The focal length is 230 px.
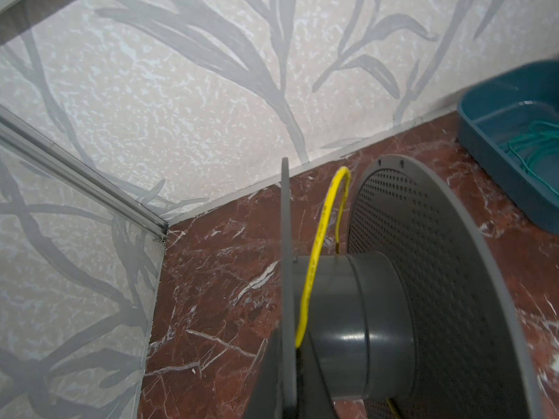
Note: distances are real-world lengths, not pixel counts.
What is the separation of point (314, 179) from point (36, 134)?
0.468m

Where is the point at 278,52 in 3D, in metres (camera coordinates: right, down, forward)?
(-0.001, -0.226, 0.362)

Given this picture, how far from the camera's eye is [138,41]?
0.332m

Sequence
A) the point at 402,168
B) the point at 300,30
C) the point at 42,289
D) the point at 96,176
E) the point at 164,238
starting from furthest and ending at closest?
the point at 164,238
the point at 96,176
the point at 42,289
the point at 300,30
the point at 402,168

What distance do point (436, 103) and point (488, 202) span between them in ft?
0.765

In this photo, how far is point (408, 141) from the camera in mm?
428

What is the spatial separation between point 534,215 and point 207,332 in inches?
19.25

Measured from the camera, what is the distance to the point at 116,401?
0.415 m

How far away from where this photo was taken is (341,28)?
34.8 cm

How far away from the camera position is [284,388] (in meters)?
0.061

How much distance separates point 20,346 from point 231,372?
28.0 cm

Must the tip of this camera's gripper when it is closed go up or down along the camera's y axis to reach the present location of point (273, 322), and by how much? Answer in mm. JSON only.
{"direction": "down", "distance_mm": 111}

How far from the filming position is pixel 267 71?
38.0 centimetres

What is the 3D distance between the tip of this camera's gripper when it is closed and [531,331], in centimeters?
32.0

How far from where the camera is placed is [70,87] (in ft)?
1.191

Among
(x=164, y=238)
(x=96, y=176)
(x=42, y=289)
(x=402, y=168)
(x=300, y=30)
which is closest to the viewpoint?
(x=402, y=168)

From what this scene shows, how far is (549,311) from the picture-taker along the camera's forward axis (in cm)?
24.5

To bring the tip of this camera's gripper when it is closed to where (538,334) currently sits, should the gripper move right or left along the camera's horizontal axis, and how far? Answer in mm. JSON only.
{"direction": "right", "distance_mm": 277}

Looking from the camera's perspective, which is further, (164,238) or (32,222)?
(164,238)

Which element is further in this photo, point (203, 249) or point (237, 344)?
point (203, 249)

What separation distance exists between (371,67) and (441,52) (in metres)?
0.122

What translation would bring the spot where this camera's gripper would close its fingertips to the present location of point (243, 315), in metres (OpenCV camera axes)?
(-0.061, 0.109, 0.292)

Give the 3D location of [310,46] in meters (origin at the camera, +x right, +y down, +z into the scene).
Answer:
(0.049, -0.236, 0.362)

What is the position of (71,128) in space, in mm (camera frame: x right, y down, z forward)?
(-342, -125, 409)

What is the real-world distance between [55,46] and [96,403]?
49.1 cm

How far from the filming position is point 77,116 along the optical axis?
396mm

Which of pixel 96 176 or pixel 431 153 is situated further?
pixel 96 176
